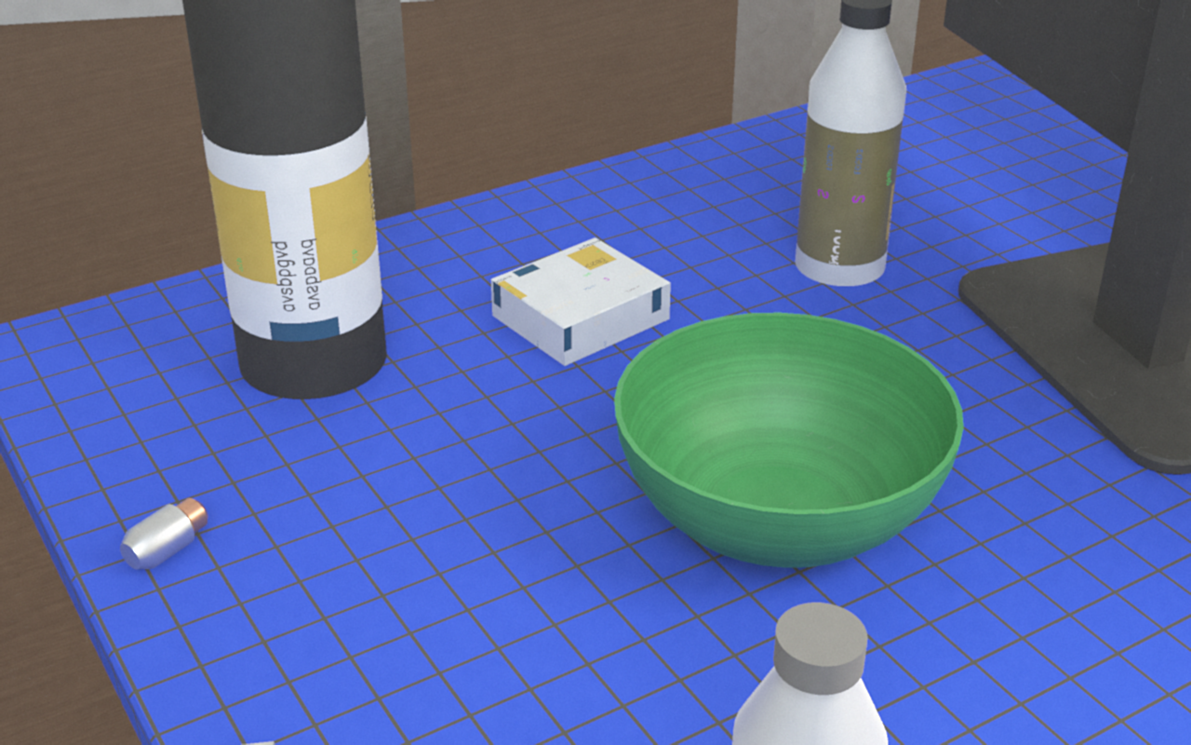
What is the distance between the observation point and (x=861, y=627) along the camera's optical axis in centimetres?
51.5

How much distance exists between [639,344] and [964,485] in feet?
0.72

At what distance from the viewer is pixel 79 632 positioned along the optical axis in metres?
2.02

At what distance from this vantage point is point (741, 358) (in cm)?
85.1

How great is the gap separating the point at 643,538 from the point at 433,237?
34.2 centimetres

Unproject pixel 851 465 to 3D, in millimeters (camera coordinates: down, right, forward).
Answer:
(49, 137, 831)

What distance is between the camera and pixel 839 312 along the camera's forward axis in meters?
0.98

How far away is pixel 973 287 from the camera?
98.3 centimetres

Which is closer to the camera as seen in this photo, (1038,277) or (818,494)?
(818,494)

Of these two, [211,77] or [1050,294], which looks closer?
[211,77]

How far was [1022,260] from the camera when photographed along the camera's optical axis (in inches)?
39.80

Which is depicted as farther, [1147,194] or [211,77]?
[1147,194]

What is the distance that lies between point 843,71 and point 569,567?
357 millimetres

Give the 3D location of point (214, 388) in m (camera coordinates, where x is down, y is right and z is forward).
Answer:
(0.009, -0.222, 0.907)

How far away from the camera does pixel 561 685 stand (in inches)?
27.97

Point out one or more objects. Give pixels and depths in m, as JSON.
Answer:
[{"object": "bowl", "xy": [786, 435], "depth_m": 0.850}, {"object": "plug", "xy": [163, 534], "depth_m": 0.769}]

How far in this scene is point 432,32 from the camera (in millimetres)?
3715

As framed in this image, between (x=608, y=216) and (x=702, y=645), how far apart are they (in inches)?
16.69
